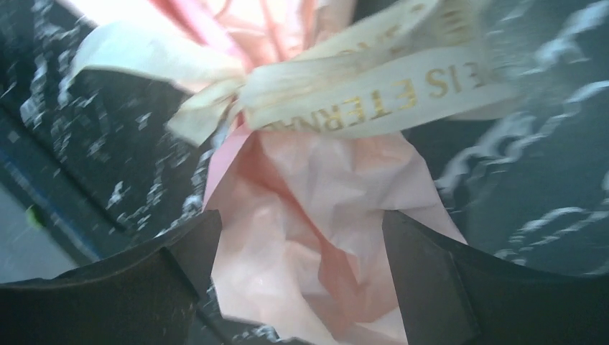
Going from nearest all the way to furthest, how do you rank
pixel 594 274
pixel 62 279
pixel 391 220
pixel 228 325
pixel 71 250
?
pixel 62 279 < pixel 391 220 < pixel 594 274 < pixel 228 325 < pixel 71 250

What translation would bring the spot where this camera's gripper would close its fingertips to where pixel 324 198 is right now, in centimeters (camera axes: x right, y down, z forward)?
(1.1, -0.8, -0.3)

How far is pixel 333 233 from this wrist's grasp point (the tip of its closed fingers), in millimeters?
18

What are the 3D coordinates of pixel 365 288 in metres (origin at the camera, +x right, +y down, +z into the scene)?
(0.030, 0.057, 0.156)

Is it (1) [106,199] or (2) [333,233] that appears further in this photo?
(1) [106,199]

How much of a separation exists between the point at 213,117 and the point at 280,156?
89 mm

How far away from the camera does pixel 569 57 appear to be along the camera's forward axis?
14.2 centimetres

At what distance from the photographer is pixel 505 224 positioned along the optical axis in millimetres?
179

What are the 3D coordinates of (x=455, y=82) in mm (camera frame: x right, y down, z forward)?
(64, -40, 132)

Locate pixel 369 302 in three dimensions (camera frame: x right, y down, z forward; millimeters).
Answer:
(33, 64, 157)

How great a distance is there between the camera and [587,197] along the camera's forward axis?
15.8 cm

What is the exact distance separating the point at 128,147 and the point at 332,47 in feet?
0.760

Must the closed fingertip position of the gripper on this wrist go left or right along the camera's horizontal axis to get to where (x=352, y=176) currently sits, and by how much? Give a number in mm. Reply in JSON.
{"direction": "right", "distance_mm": 24}

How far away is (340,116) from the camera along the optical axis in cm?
14.1

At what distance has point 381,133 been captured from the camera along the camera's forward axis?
0.456 feet

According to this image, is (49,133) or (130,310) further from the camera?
(49,133)

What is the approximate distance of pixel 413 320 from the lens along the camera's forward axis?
0.109 m

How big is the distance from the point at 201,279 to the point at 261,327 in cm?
21.1

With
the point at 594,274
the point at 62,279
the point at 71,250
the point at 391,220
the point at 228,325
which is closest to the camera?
the point at 62,279

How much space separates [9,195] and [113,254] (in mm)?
196

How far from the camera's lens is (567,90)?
0.146 metres

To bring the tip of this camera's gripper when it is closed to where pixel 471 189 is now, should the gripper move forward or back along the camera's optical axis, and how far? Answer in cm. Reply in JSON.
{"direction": "forward", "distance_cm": 3.1}

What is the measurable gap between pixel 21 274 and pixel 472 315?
0.690m

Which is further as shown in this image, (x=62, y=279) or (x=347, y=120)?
(x=347, y=120)

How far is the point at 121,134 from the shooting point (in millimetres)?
288

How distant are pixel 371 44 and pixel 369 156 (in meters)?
0.052

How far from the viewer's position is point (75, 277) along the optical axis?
0.071 metres
